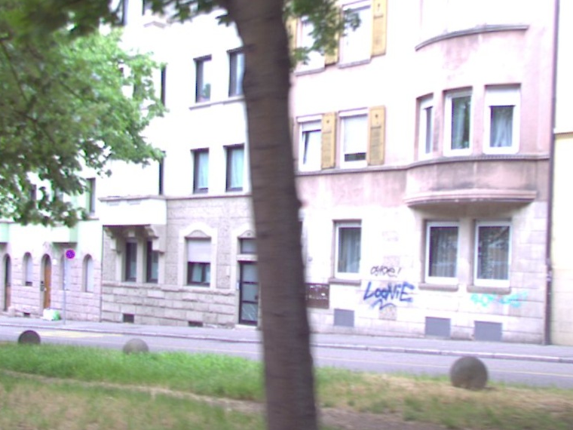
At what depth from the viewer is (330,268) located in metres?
22.8

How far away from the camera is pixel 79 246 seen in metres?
32.3

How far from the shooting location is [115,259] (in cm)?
3018

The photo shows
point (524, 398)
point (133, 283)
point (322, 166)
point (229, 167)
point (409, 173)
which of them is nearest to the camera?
point (524, 398)

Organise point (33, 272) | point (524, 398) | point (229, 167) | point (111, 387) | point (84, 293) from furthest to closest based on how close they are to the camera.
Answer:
point (33, 272) > point (84, 293) > point (229, 167) > point (111, 387) > point (524, 398)

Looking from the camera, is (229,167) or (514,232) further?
(229,167)

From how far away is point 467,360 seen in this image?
16458mm

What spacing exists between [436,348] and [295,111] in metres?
15.5

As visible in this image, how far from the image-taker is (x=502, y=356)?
16.2 metres

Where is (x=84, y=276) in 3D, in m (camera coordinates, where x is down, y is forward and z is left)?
(2.59, 32.22, 8.68)

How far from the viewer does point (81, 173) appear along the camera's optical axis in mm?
9908

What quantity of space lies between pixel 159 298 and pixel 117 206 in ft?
12.7

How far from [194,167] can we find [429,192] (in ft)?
34.8

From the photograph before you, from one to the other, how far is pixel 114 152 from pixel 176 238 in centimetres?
1222

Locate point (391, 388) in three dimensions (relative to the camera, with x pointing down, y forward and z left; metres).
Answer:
(1.97, 8.70, -1.23)

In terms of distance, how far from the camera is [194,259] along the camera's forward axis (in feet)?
89.4

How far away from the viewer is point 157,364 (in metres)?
12.1

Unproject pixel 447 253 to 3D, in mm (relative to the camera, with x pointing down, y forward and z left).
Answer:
(1053, 20776, -4452)

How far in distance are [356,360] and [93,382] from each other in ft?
22.1

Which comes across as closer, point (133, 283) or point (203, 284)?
point (203, 284)

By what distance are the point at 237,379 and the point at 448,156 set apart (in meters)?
11.9

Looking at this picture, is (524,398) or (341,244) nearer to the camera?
(524,398)

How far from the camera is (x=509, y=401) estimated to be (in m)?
7.98
